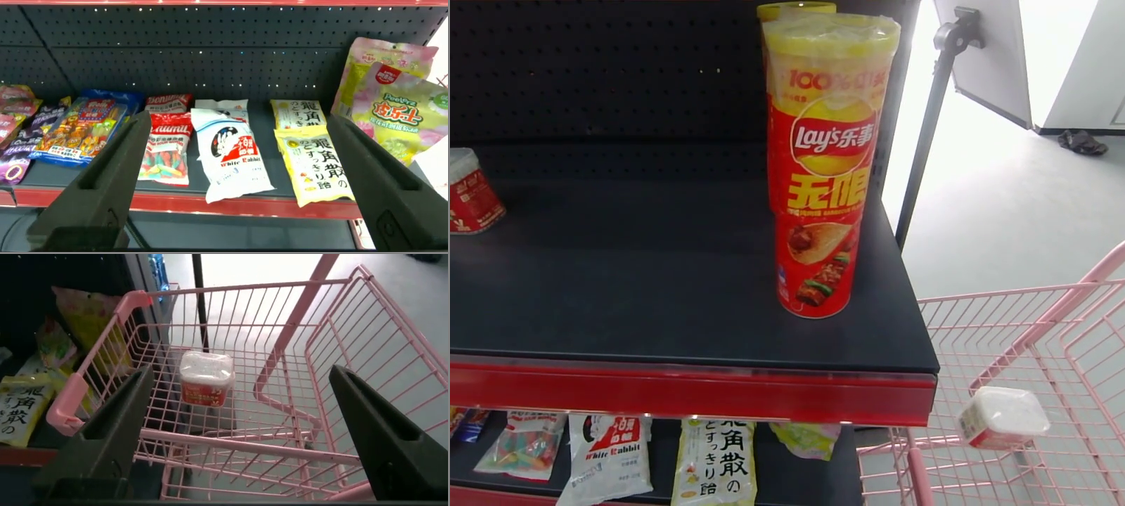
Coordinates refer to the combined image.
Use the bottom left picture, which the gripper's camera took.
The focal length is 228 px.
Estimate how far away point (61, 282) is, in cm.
48.5
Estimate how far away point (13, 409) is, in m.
0.485
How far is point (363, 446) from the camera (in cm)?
9.2
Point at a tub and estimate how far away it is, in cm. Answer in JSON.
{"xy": [205, 379], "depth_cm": 36.1}
